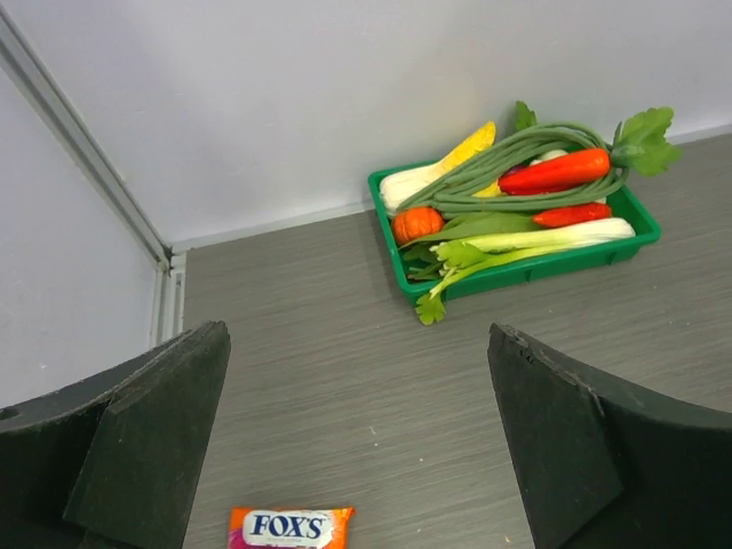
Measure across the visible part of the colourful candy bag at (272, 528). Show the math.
Physical size ≈ 12.6 cm
Edge pixels: (230, 528), (347, 528)
Size in pixels = 347 − 230 = 117 px
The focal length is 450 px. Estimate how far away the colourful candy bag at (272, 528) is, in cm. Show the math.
Depth = focal length × physical size / size in pixels = 450 × 12.6 / 117 = 48.5 cm
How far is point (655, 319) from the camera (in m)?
0.598
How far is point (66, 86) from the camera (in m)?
0.552
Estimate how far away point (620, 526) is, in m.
0.077
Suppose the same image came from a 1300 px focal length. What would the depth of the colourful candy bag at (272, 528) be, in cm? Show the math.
Depth = focal length × physical size / size in pixels = 1300 × 12.6 / 117 = 140.0 cm
